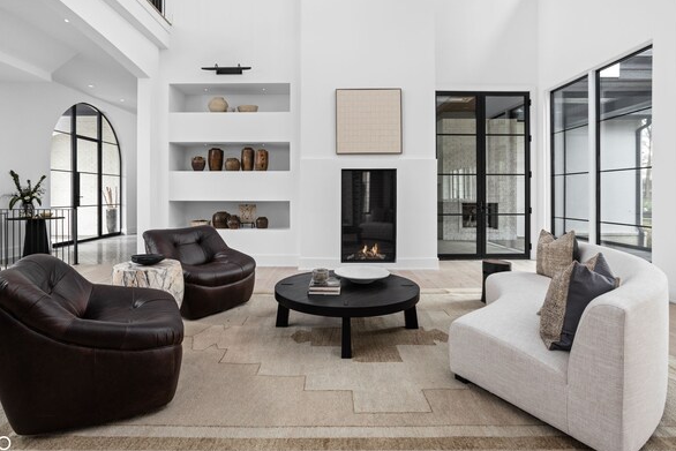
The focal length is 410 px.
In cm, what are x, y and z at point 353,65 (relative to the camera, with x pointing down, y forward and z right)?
(-233, 591, 22)

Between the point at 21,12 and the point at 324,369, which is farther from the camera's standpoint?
the point at 21,12

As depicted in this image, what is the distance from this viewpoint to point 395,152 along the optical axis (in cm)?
587

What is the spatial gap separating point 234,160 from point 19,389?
16.4 ft

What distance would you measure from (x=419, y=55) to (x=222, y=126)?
3.13 m

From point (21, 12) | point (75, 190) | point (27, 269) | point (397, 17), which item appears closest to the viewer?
point (27, 269)

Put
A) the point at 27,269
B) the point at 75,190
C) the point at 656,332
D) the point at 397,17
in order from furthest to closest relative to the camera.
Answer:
the point at 75,190 > the point at 397,17 > the point at 27,269 > the point at 656,332

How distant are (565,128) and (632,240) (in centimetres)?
208

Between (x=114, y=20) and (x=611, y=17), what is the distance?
6.07 m

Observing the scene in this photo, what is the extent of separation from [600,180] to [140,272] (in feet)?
18.2

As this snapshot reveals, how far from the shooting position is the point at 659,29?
13.9 ft

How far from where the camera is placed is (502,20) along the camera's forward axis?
6490 millimetres

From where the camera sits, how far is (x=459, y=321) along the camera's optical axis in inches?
91.6

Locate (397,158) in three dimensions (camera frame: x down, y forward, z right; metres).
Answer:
(-0.97, 5.92, 0.86)

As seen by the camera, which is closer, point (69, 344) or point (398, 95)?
point (69, 344)

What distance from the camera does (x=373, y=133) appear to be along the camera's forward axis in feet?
19.2

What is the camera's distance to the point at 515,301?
2.66 meters

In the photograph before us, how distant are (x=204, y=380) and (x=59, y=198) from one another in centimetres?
813

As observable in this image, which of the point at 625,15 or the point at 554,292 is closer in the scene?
the point at 554,292

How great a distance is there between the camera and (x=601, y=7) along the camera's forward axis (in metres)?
5.11

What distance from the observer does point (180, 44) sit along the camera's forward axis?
623 cm

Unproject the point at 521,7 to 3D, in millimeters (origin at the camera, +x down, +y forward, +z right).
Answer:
(-3460, 6493, 2916)

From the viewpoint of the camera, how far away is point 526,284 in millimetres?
3219
